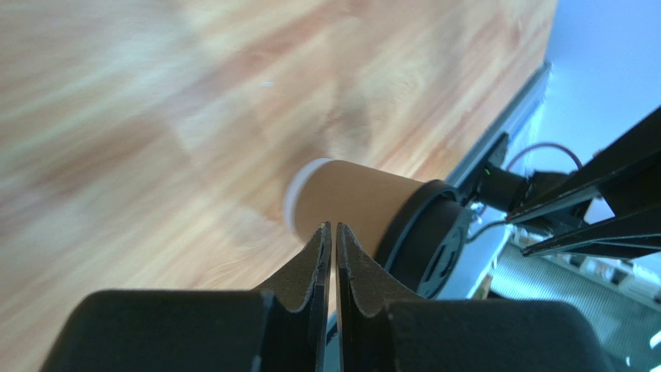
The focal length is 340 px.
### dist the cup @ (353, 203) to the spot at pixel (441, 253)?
My estimate is 2.1 in.

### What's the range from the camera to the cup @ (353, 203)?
Somewhere near 7.5 in.

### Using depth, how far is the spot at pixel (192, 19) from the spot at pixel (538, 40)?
About 22.4 in, straight-line.

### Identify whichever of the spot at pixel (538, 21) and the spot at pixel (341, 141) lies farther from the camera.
That would be the spot at pixel (538, 21).

